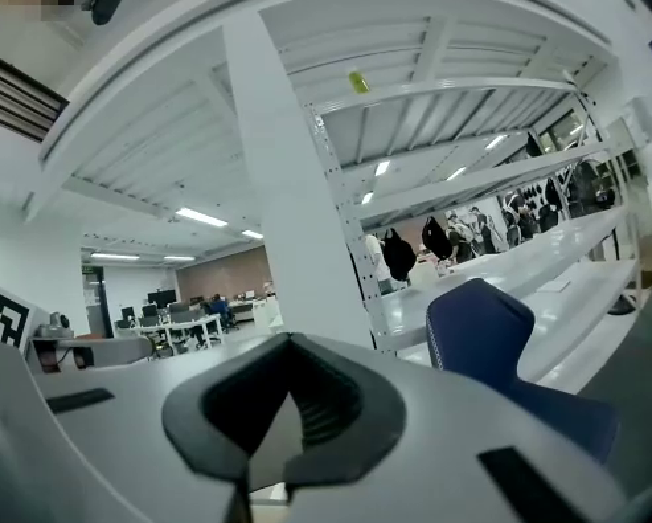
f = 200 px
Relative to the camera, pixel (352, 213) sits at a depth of 605 mm.
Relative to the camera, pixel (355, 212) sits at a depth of 611 mm.
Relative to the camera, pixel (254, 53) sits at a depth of 531 mm.
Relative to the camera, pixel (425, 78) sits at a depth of 1430 mm.
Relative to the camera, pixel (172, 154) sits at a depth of 1603 mm.
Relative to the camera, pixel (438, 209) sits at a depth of 1155 mm.
